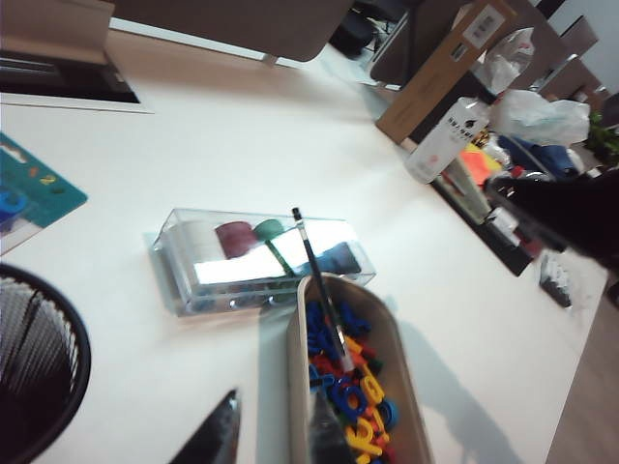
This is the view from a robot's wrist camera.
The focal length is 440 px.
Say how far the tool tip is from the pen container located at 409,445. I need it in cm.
28.9 cm.
